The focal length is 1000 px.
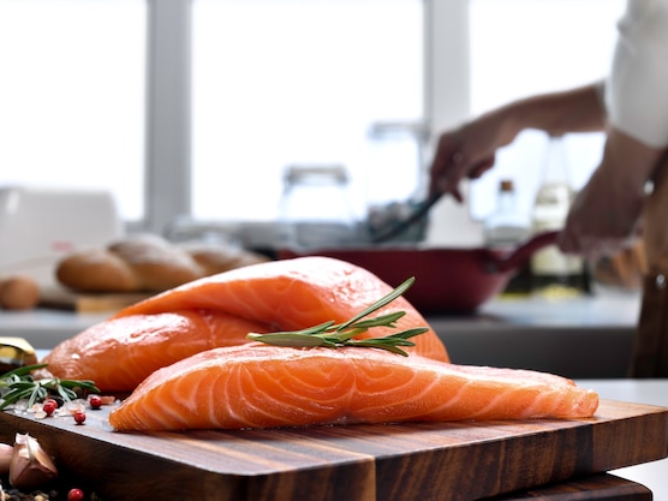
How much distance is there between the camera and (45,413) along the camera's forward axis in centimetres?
54

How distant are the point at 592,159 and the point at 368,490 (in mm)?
2783

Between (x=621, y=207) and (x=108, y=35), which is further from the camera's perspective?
(x=108, y=35)

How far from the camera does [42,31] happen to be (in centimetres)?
347

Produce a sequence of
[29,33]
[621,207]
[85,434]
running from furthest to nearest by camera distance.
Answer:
[29,33] → [621,207] → [85,434]

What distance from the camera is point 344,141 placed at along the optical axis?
3637 mm

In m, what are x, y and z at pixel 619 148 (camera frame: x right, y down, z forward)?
(0.39, -0.14, 1.36)

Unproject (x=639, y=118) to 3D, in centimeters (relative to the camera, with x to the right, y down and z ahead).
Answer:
(39, -17, 129)

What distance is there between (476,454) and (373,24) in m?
3.27

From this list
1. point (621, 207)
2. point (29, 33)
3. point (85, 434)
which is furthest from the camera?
point (29, 33)

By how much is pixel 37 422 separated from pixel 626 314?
1421 millimetres

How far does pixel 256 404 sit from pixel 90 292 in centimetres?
148

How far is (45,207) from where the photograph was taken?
2.48 m

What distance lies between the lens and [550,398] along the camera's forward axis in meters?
0.53

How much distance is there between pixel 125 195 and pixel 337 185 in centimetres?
187

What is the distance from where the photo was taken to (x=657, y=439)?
1.84 ft

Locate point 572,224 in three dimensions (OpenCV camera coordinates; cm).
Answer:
(36, -4, 152)

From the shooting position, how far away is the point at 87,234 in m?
2.53

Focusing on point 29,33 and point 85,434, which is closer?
point 85,434

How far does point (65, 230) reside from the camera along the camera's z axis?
8.21 feet

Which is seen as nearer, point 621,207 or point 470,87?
point 621,207

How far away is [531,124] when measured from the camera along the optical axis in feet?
5.53

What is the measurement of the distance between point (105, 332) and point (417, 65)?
3107 mm
